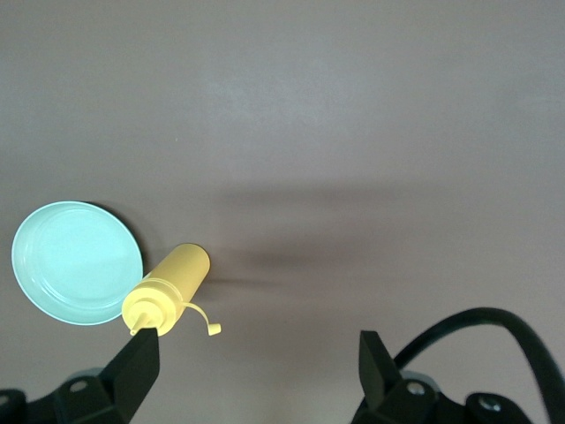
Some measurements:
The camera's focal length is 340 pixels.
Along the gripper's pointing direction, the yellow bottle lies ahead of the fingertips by 7.8 in.
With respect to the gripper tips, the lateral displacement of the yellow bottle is 5.0 in left.
